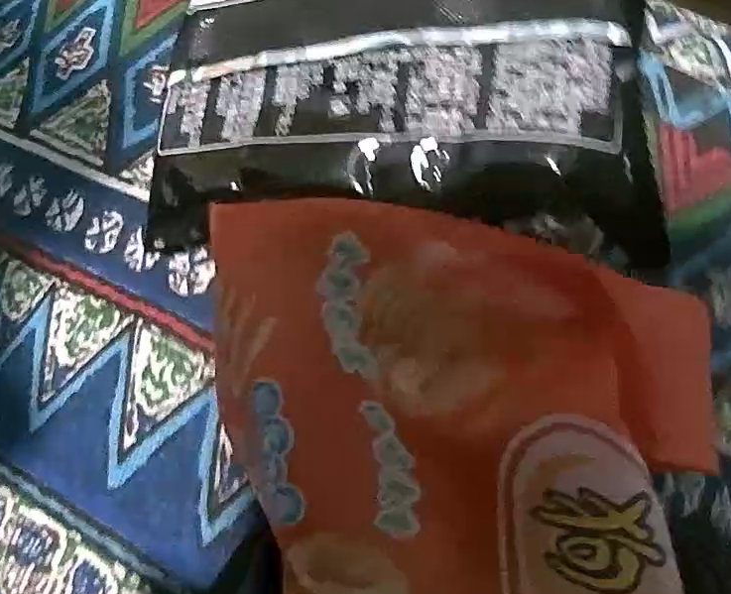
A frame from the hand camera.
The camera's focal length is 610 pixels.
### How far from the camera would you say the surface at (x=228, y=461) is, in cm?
12.1

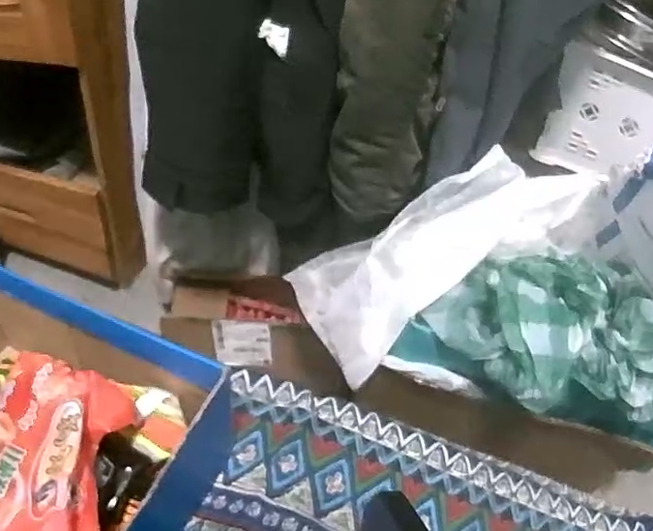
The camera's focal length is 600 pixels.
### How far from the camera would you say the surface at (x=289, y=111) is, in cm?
56.7

